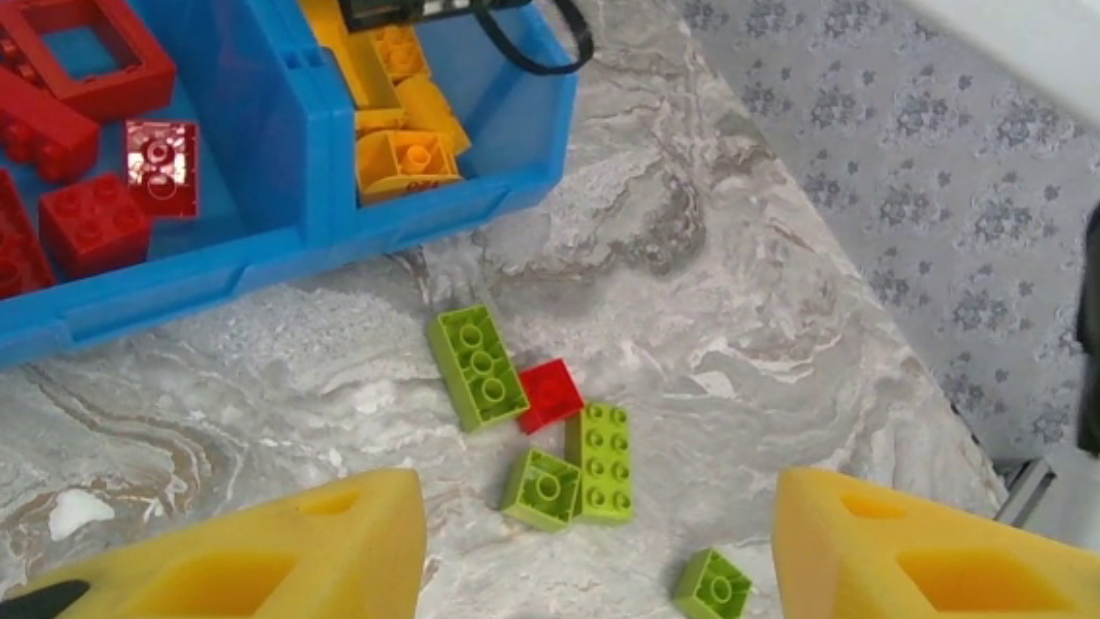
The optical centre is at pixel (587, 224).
(1) Please provide the camera-relative position of the red legos as an (x, y, z) triple in centimetres, using the convention x right, y down, z forward.
Solution: (-25.3, -2.4, 35.1)
